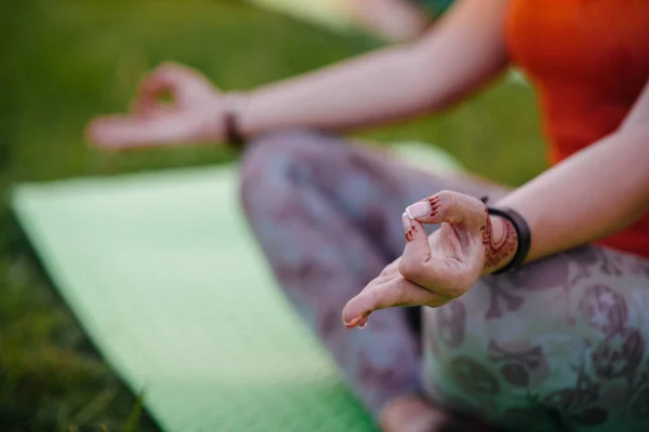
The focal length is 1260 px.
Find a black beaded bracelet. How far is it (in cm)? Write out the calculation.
Location: (519, 233)
Edges: (507, 208), (520, 266)
Apparent size = sqrt((520 - 507)**2 + (266 - 208)**2) = 59 px
Physical size ~ 5.2 cm
Depth = focal length * physical size / apparent size = 1260 * 5.2 / 59 = 111.1 cm
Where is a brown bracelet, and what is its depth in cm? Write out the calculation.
Location: (233, 120)
Edges: (230, 93), (236, 147)
Apparent size = sqrt((236 - 230)**2 + (147 - 93)**2) = 54 px
Physical size ~ 7.2 cm
Depth = focal length * physical size / apparent size = 1260 * 7.2 / 54 = 168.0 cm
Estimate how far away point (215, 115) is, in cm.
166.0
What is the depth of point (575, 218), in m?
1.135
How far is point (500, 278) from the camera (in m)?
1.159
